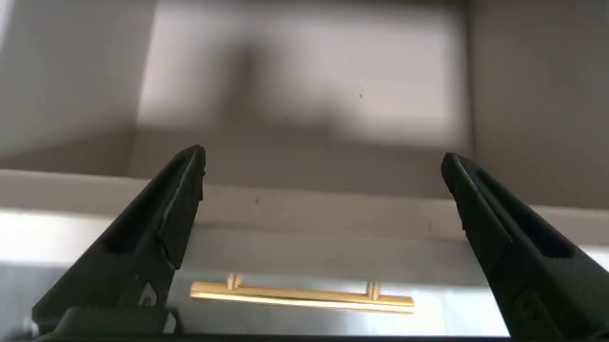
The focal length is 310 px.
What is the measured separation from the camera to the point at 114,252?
81mm

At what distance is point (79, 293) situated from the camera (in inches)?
2.71

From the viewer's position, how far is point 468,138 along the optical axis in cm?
31.2

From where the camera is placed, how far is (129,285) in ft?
0.240
